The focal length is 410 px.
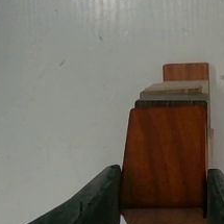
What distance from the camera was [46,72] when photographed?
0.304 metres

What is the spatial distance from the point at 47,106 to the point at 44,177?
5.4cm

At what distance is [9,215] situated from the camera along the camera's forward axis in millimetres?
331

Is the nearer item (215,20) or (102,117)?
(215,20)

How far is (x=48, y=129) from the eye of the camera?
0.310m

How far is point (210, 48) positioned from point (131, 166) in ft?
0.491

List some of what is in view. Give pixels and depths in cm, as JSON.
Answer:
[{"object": "reddish-brown top block", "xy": [166, 157], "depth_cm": 14.5}]

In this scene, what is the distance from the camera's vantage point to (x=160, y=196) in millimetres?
141

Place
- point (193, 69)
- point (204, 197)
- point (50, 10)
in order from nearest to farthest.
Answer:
point (204, 197)
point (193, 69)
point (50, 10)

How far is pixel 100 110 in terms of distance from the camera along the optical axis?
297 millimetres

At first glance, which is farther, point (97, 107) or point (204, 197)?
point (97, 107)

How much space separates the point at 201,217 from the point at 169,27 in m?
0.163

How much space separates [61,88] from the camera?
0.993 ft

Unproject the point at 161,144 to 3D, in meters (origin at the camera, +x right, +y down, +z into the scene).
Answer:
(0.018, 0.012, 0.148)

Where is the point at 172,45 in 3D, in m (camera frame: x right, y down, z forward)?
(0.041, -0.045, 0.276)

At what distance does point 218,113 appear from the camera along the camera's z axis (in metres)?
0.275

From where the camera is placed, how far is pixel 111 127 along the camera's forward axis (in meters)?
0.297
